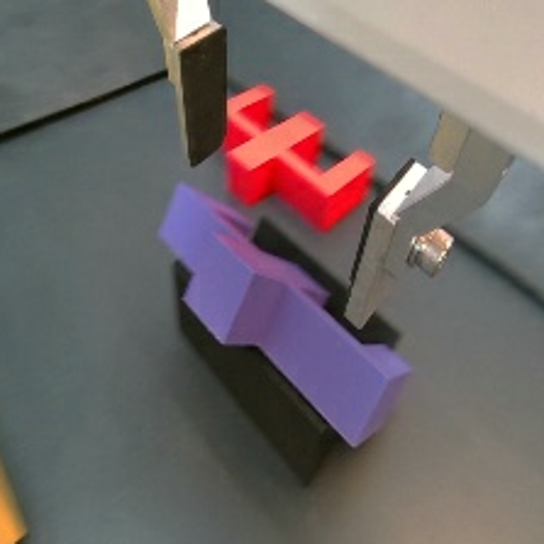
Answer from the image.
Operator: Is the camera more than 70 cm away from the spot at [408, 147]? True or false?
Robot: False.
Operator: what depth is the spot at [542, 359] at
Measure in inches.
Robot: 11.4
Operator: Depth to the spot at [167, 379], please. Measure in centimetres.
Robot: 24.8
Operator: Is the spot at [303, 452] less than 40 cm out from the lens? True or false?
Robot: True.
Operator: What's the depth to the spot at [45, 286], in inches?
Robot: 11.1
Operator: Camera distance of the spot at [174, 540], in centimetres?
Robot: 19.4
